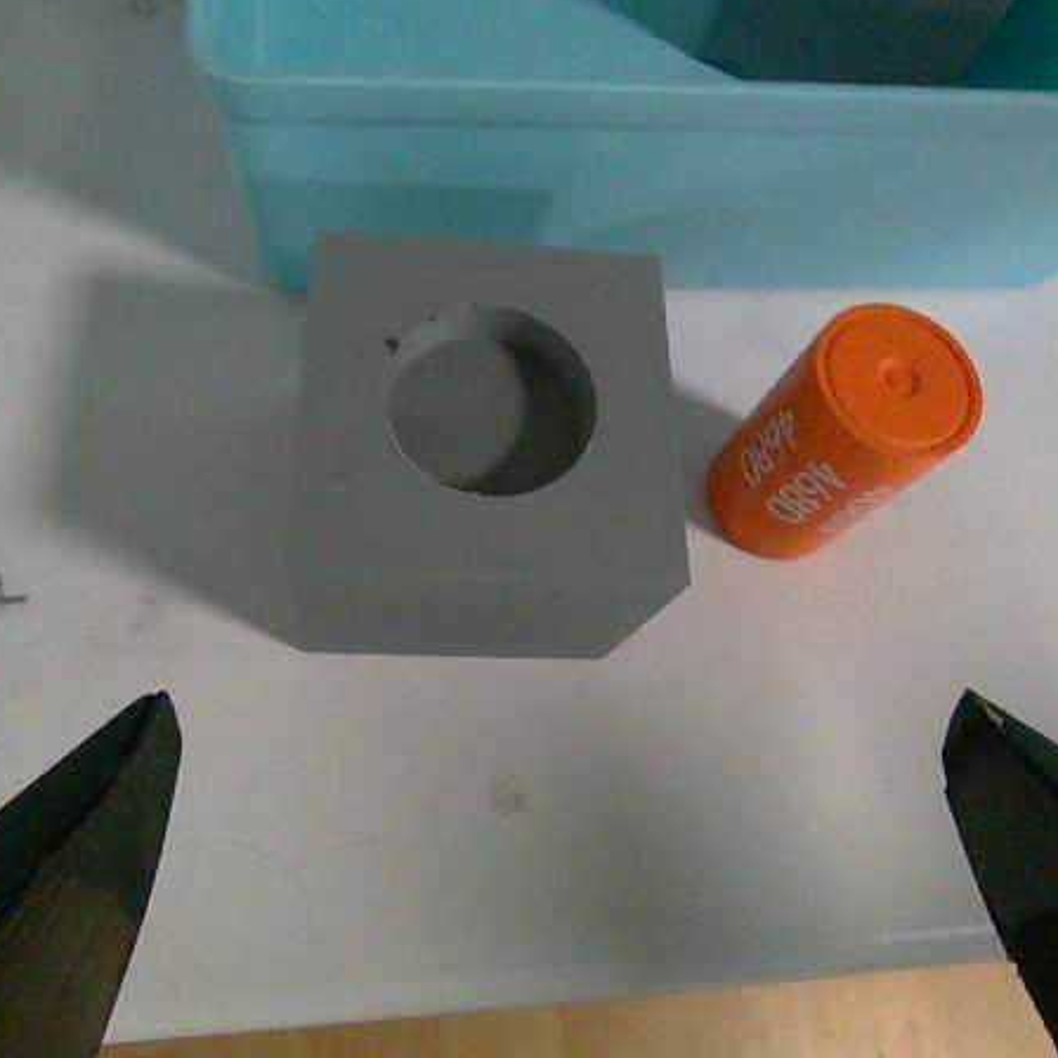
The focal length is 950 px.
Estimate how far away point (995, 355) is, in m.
0.34
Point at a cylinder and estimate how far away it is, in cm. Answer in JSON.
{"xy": [841, 433], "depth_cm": 23.2}
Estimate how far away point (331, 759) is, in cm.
26.2
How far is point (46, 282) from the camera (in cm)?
30.8
